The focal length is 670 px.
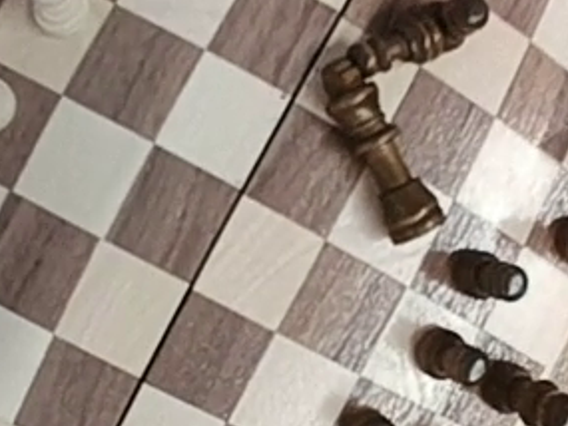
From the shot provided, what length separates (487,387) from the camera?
8.07 inches

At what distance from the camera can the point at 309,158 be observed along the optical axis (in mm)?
194

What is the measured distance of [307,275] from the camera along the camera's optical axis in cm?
19.5

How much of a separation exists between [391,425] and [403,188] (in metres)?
0.071

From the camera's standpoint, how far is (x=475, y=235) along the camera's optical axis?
205mm

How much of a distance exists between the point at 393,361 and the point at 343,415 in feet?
0.074

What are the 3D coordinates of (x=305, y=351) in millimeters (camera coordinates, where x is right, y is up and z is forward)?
(7, -41, 195)

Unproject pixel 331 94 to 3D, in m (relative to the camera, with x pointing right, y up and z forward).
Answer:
(0.014, 0.034, 0.190)

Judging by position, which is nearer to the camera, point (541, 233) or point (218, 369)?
point (218, 369)

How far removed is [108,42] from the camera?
0.184 meters

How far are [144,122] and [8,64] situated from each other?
0.043 metres

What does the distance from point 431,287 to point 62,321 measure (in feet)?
0.363

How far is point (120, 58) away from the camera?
18.4 centimetres

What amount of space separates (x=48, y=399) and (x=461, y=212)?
0.448 ft

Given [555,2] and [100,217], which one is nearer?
[100,217]

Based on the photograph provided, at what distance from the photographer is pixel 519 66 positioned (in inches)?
8.19

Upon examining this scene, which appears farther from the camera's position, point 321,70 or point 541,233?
point 541,233

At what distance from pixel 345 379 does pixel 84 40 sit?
0.126m

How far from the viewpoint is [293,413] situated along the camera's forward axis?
0.638 ft

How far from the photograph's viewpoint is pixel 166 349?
187 mm

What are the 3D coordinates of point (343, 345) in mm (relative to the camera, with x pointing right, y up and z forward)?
(18, -39, 197)
